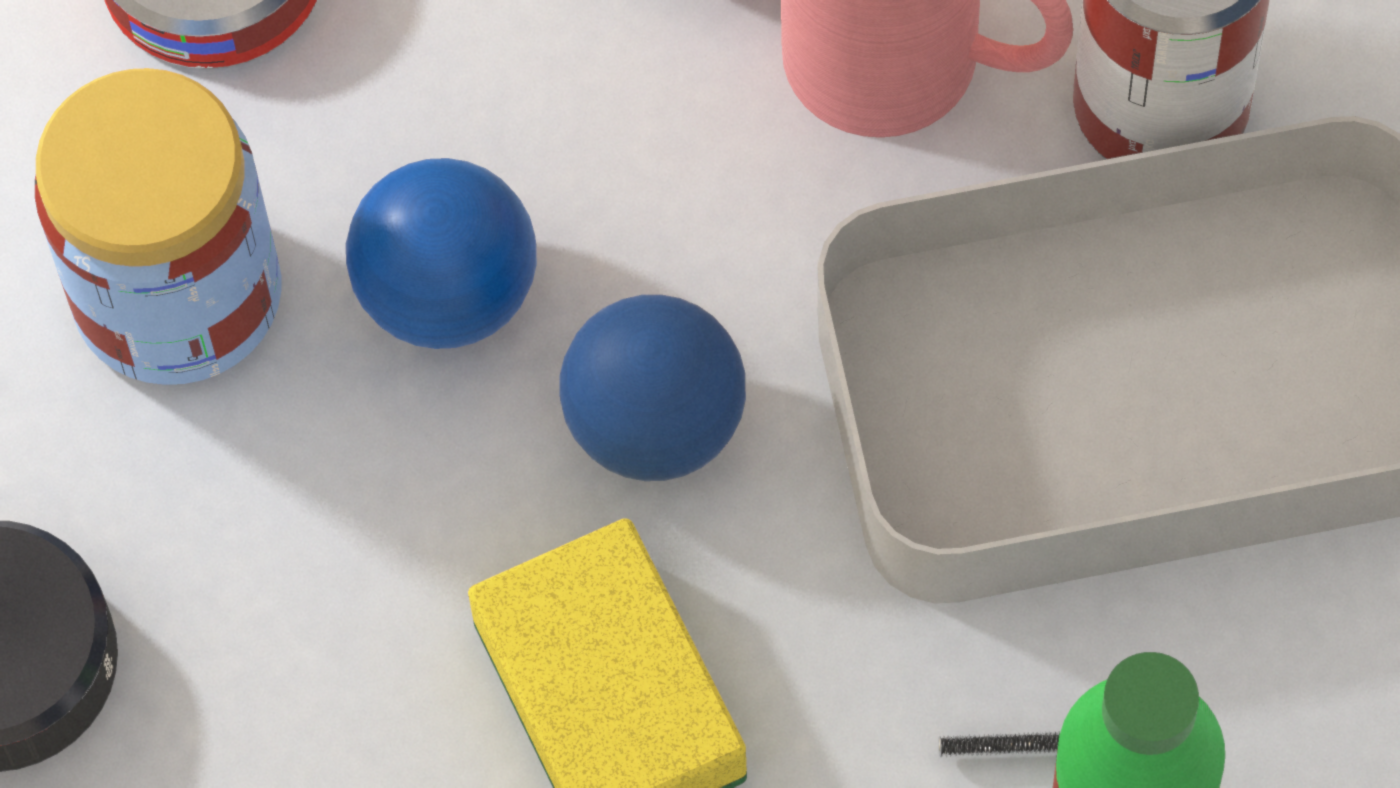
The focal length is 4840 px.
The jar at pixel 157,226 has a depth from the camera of one hundred sixty-seven centimetres.
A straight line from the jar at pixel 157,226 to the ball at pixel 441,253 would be eleven centimetres long.
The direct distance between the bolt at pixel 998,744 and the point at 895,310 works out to seventeen centimetres.
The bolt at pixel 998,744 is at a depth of one hundred sixty-nine centimetres.
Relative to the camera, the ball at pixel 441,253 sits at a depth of one hundred seventy-one centimetres.
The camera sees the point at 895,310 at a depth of one hundred seventy-seven centimetres.
